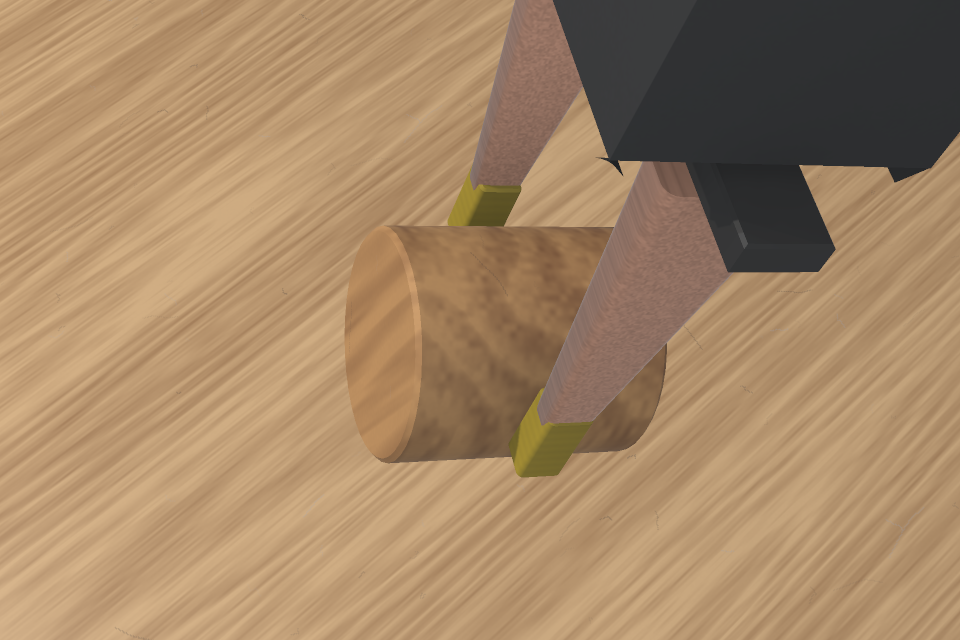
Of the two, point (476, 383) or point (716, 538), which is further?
point (716, 538)

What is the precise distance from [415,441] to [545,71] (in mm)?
68

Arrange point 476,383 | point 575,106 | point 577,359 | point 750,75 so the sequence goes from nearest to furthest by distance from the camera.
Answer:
1. point 750,75
2. point 577,359
3. point 476,383
4. point 575,106

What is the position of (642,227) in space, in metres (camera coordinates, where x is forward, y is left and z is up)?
(0.217, -0.023, 0.013)

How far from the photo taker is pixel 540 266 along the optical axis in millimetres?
278

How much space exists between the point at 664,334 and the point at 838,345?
272mm

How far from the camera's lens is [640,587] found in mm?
456

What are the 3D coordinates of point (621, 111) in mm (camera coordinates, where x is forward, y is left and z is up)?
(192, -17, 26)

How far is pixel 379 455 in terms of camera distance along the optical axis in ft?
0.93

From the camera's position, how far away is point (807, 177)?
53.6 cm

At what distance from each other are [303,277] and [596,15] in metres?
0.32

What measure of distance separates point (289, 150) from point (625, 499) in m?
0.17

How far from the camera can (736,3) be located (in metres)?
0.18

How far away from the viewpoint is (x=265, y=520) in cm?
46.3

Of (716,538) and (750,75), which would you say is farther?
(716,538)

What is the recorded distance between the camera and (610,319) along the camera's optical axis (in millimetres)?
235

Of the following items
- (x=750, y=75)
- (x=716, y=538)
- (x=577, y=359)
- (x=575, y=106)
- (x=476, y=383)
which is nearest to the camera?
(x=750, y=75)

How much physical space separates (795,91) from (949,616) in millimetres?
303

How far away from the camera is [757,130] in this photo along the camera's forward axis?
7.75 inches

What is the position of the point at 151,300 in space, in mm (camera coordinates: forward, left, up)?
(501, 106, 6)

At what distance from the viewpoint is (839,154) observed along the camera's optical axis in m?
0.20

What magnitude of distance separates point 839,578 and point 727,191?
0.28 meters
